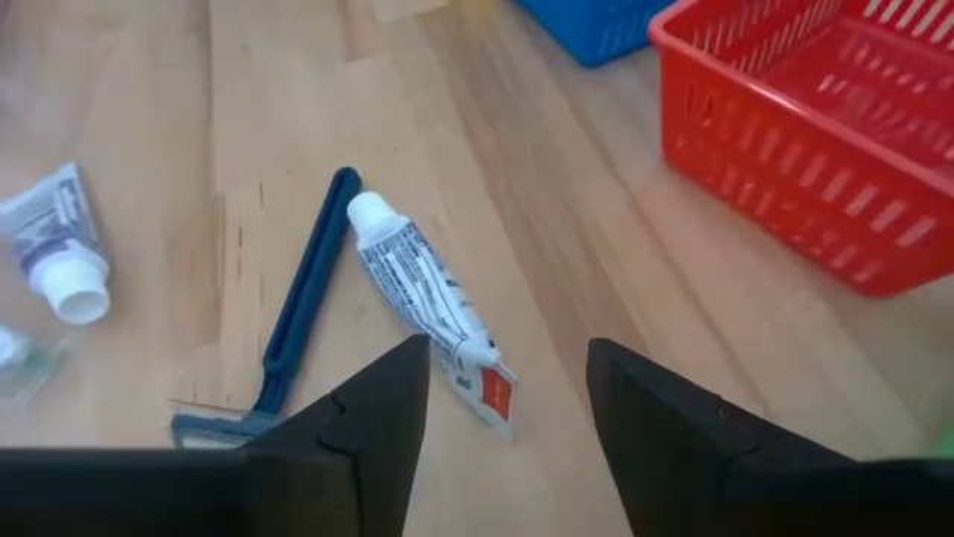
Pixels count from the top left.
> What's the sideways correction so the jaws line up with the blue razor seen at [298, 316] (cm)?
Left by 7.0 cm.
> Given the gripper's current pointing direction, how far ahead of the fingertips is the blue razor seen at [298, 316] (cm)?
5.3 cm.
